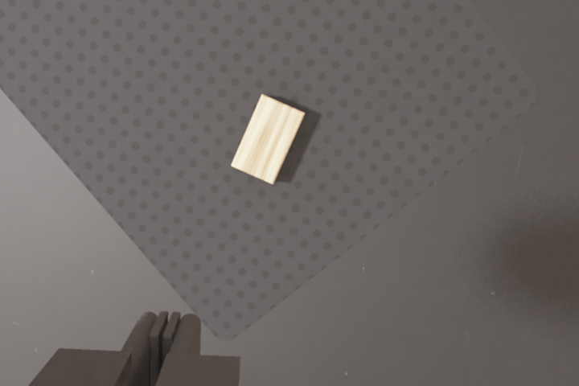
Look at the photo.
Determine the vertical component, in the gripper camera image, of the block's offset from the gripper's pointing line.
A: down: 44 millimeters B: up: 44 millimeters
B

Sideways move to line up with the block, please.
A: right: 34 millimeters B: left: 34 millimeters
A

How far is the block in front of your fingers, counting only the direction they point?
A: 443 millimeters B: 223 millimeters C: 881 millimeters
B

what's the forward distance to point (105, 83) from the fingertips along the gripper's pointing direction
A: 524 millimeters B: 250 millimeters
B

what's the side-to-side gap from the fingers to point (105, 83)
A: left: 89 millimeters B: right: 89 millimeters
A

